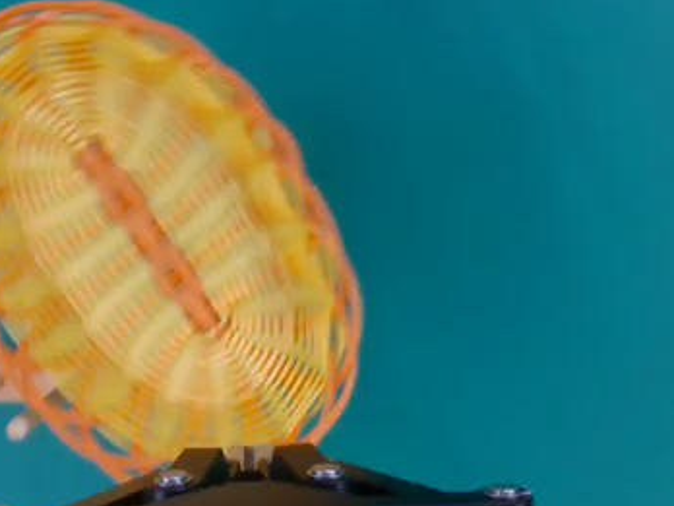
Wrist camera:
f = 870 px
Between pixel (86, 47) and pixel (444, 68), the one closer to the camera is pixel (86, 47).
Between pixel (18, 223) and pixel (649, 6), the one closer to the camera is pixel (18, 223).
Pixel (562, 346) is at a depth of 48.7 cm.
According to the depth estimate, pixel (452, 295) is 48.7 cm from the camera.
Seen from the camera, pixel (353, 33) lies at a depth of 48.8 cm.
